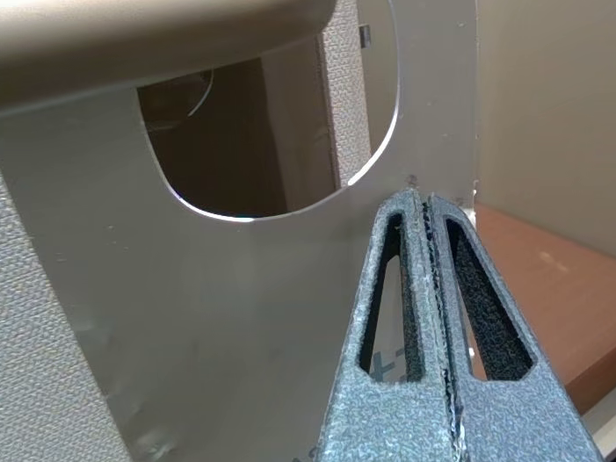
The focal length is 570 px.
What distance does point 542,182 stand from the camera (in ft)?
3.016

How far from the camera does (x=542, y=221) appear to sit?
37.33 inches

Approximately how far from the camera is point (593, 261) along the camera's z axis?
835 mm

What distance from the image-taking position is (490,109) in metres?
0.968

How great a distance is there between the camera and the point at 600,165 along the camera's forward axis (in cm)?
81.3

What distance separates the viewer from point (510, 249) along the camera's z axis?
0.893 meters

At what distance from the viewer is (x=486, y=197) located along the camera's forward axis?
1054mm

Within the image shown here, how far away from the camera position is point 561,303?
0.753 m

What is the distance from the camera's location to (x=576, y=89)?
31.70 inches
